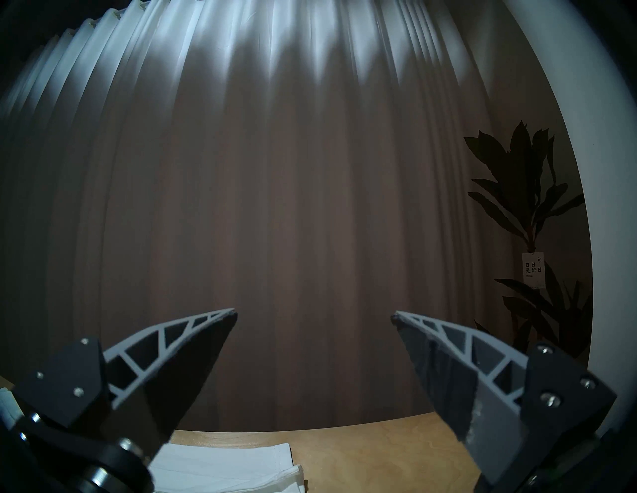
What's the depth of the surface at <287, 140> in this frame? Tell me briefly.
It's 98.1cm away.
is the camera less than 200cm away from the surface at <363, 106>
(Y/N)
Y
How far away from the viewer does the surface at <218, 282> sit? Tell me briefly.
It's roughly 86.7cm from the lens.
